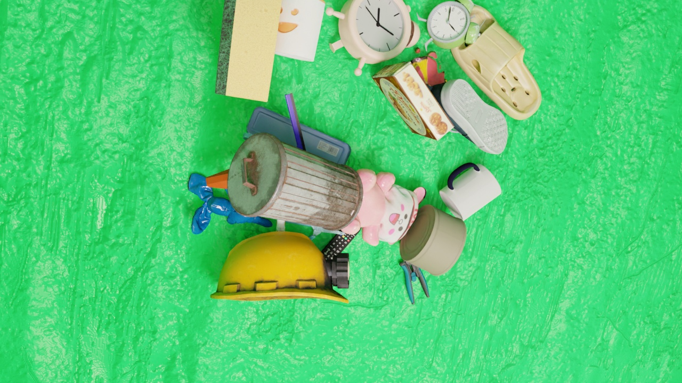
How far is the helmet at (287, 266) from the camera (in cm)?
91.7
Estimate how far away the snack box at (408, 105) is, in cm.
91.0
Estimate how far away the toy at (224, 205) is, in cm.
93.0
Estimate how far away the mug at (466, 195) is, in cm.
99.6
